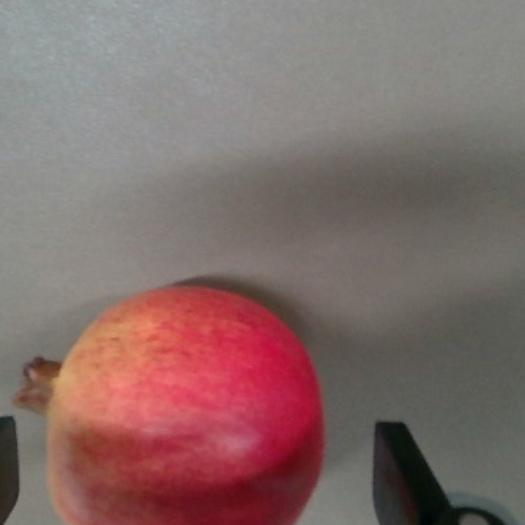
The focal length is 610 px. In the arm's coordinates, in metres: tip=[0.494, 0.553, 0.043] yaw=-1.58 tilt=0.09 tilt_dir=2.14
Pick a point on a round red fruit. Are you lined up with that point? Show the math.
Round red fruit: pixel (189, 432)
Going straight down, the gripper lands at: (200, 435)
Error right in the image ≈ 0.000 m
Error up in the image ≈ 0.012 m
Image right, in the arm's axes = (cos(yaw), sin(yaw)) = (cos(-1.58), sin(-1.58)) = (-0.009, -1.000)
Image up, in the arm's axes = (-sin(yaw), cos(yaw)) = (1.000, -0.009)
Move = error right × image right + error up × image up = 0.000 × (-0.009, -1.000) + 0.012 × (1.000, -0.009) = (0.012, 0.000) m
New position = tip + move = (0.494, 0.553) + (0.012, 0.000) = (0.506, 0.553) m
Length of the move = √(0.012² + 0.000²) = 0.012 m
Lined up (within 0.02 m)? 0.012 < 0.02, so yes
